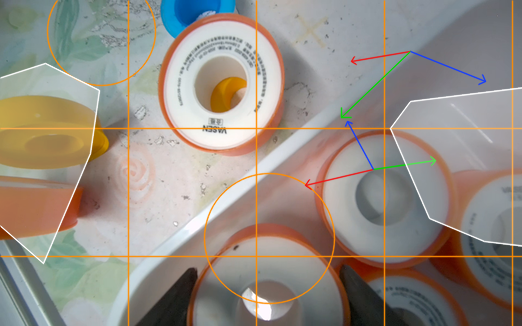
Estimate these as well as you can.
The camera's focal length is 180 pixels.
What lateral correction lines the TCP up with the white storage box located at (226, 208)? left by 1.7 cm
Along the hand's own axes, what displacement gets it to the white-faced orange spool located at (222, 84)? left by 3.0 cm, up by 8.0 cm and forward by 7.6 cm
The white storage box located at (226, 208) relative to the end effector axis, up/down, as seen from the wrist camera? up by 3.8 cm
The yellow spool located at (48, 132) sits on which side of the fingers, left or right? left
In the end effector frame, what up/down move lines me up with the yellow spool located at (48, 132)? up by 5.6 cm
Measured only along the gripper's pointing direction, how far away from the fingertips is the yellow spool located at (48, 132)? 4.8 cm
